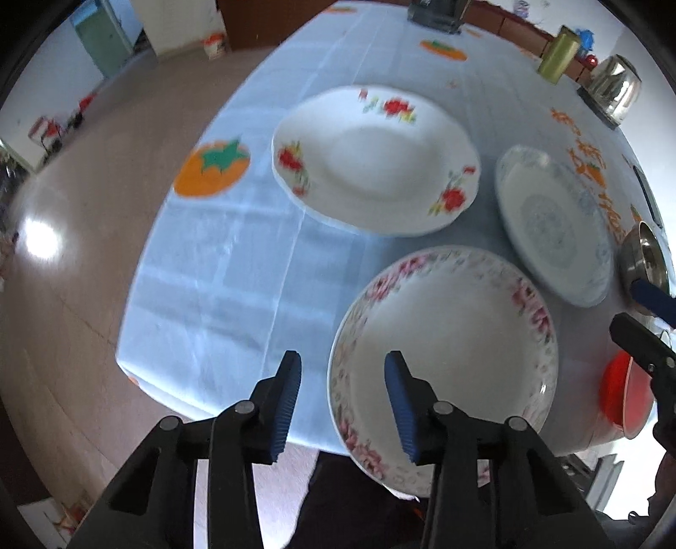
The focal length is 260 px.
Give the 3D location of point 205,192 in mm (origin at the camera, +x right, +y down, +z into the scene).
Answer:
(-130, -94, 213)

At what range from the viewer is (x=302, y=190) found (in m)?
0.18

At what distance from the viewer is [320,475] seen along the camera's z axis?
413mm

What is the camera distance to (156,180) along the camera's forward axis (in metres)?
1.21

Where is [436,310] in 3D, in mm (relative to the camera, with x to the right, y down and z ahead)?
(69, 14, 178)

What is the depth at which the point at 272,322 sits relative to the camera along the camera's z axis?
0.602 feet

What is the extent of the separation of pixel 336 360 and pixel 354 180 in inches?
5.82

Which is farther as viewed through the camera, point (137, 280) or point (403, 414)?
point (137, 280)

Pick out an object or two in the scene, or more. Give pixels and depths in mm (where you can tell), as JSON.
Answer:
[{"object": "pink bowl", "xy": [625, 397]}, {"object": "red-rose plate", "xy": [375, 165], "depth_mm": 212}, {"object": "blue-patterned plate", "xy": [553, 219], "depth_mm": 198}, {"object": "pink-flower-rimmed plate", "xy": [443, 350], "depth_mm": 176}]

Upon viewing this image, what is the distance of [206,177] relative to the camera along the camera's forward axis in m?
0.22

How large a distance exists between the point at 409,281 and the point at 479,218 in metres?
0.10

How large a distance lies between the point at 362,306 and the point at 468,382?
0.10 metres

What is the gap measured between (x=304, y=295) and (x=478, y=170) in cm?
17.6

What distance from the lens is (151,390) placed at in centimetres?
19.4

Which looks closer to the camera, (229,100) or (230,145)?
(230,145)

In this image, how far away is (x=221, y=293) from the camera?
0.19 m

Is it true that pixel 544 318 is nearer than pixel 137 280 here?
Yes

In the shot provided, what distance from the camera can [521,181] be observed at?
20.2 cm
